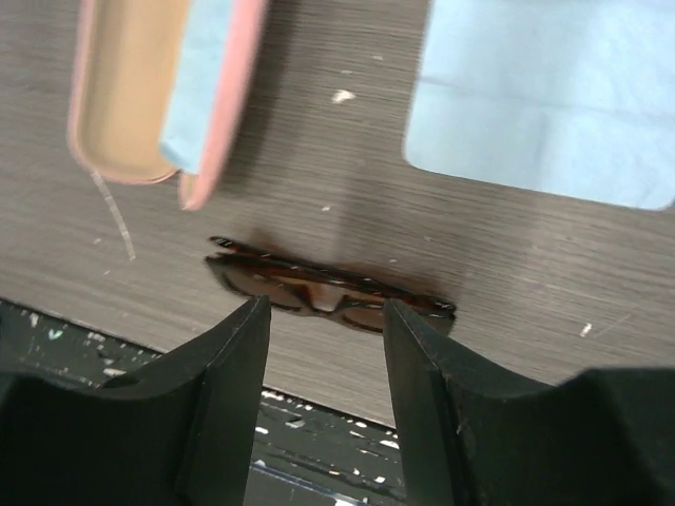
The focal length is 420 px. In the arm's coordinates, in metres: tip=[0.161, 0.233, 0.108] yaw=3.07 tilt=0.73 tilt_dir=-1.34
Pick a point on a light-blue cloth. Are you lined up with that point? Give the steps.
Light-blue cloth: at (544, 95)
Where the gripper would land, going straight down: (373, 258)
Error right in the picture ≈ 0.086 m
Error up in the picture ≈ 0.086 m
Picture right, in the arm's axes = (cos(yaw), sin(yaw)) = (cos(3.07), sin(3.07)) = (-0.997, 0.072)
Picture up, in the arm's axes = (-sin(yaw), cos(yaw)) = (-0.072, -0.997)
Move = error right · picture right + error up · picture up = 0.086 · (-0.997, 0.072) + 0.086 · (-0.072, -0.997) = (-0.092, -0.080) m
Target = tip + move = (0.161, 0.233) + (-0.092, -0.080) = (0.069, 0.153) m
Distance to move = √((-0.092)² + (-0.080)²) = 0.122 m
Lined up (within 0.02 m)? 0.122 ≥ 0.02, so no
